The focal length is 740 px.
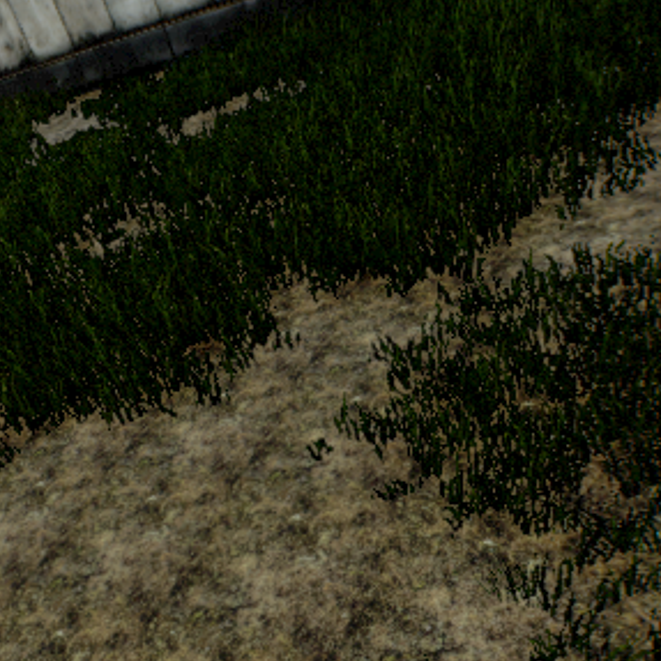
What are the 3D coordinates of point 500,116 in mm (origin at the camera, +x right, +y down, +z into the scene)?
(1343, -1743, 6779)

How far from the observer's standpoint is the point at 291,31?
12848 millimetres

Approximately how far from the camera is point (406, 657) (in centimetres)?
308

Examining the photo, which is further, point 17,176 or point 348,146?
point 17,176

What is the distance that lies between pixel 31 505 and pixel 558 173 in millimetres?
4528

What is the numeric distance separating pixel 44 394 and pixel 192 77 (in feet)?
28.6

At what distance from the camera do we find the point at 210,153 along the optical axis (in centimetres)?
864

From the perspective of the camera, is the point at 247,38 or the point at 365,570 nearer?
the point at 365,570

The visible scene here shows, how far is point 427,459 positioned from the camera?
394cm

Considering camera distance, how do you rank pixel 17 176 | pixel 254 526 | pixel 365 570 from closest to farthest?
pixel 365 570 < pixel 254 526 < pixel 17 176

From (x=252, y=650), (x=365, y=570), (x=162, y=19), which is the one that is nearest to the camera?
(x=252, y=650)

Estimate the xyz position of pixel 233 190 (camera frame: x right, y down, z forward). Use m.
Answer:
(-1.05, -1.39, 7.64)

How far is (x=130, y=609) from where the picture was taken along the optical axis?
3.63m

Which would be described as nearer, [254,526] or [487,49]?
[254,526]

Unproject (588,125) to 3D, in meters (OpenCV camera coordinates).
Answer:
(1.95, -1.56, 6.49)

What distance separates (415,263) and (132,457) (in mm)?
2409

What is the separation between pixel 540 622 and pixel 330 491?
131cm

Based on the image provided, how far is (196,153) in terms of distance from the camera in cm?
935

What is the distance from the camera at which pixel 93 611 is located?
3.67m

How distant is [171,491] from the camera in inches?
171

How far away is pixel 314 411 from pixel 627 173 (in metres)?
2.89

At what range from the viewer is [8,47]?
655 inches

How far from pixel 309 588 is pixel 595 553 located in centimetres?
127
